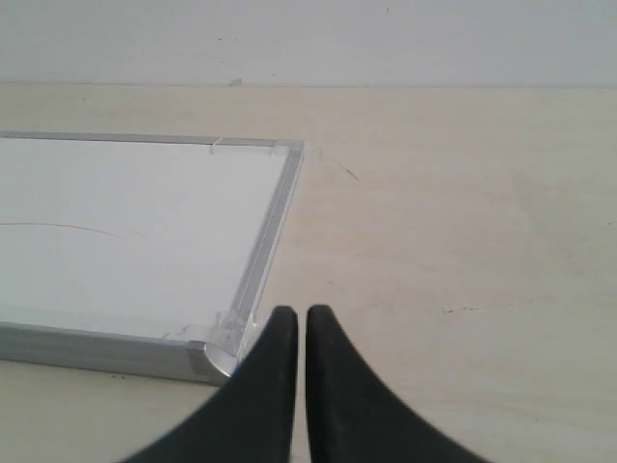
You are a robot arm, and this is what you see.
Depth-wise, of the whiteboard at 125,231 and the grey corner cap at 217,351, the nearer is the grey corner cap.
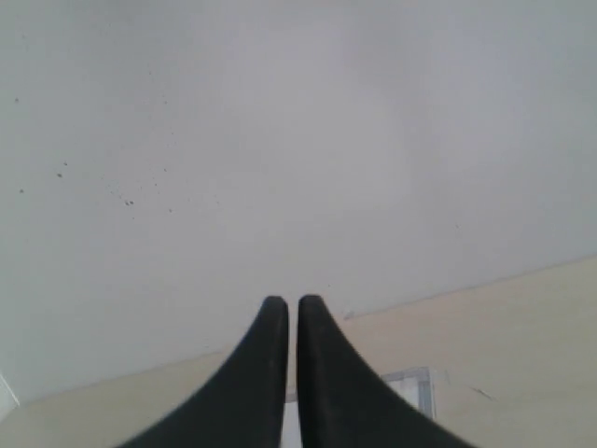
Depth-wise, of the whiteboard at 415,384 and pixel 229,153, the nearer is the whiteboard at 415,384.
